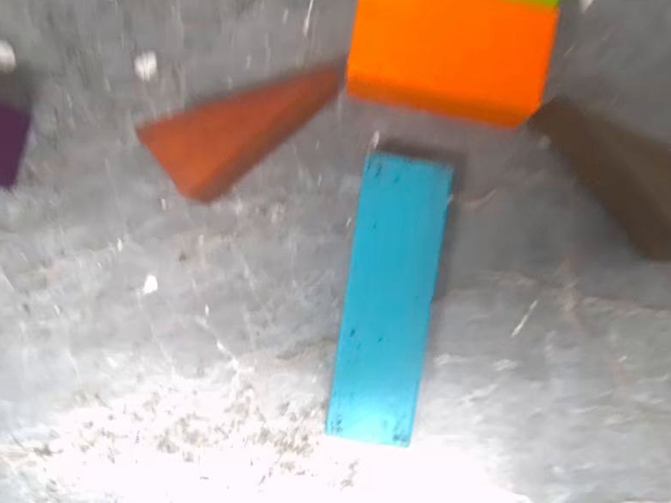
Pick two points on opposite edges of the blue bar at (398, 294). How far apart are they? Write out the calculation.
Real size: about 2.9 cm
Edge pixels: (346, 285), (432, 301)
Apparent size = sqrt((432 - 346)^2 + (301 - 285)^2) = 87 px
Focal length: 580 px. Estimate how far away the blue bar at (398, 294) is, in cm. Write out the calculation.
Depth = focal length * real size / apparent size = 580 * 2.9 / 87 = 19.3 cm
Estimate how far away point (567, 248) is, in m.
0.21
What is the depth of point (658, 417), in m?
0.21
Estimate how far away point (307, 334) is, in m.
0.21
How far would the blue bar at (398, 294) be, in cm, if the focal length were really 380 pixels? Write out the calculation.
Depth = focal length * real size / apparent size = 380 * 2.9 / 87 = 12.7 cm
